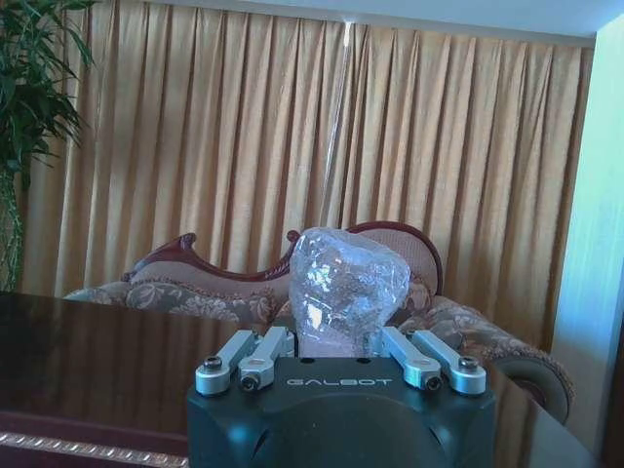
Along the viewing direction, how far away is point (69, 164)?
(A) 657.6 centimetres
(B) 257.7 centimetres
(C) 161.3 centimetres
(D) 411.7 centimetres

(B)

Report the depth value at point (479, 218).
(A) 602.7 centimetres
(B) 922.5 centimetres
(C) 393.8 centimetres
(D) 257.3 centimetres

(D)

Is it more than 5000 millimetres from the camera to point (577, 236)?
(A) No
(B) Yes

(A)

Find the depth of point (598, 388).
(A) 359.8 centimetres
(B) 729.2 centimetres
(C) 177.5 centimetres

(C)

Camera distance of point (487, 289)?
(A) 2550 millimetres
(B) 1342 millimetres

(A)

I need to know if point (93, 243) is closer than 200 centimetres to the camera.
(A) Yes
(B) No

(B)

